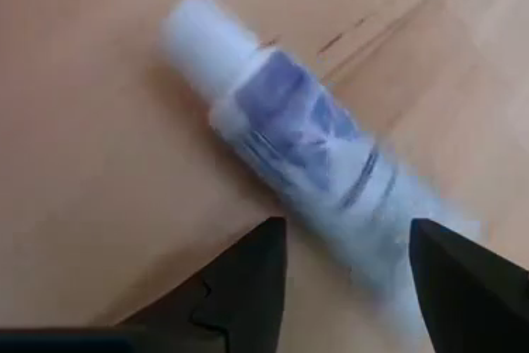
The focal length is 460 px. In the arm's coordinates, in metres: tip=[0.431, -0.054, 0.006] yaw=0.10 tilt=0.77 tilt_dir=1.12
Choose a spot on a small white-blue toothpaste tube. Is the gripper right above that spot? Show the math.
Small white-blue toothpaste tube: at (356, 196)
Where the gripper would land: (351, 242)
Gap right in the picture ≈ -0.003 m
Gap up in the picture ≈ 0.010 m
Picture right, in the arm's axes = (cos(yaw), sin(yaw)) = (cos(0.10), sin(0.10)) = (0.995, 0.100)
Picture up, in the arm's axes = (-sin(yaw), cos(yaw)) = (-0.100, 0.995)
Move = gap right × picture right + gap up × picture up = -0.003 × (0.995, 0.100) + 0.010 × (-0.100, 0.995) = (-0.004, 0.010) m
New position = tip + move = (0.431, -0.054) + (-0.004, 0.010) = (0.427, -0.044) m
Distance to move = √((-0.004)² + 0.010²) = 0.011 m
Lined up (within 0.02 m)? 0.011 < 0.02, so yes
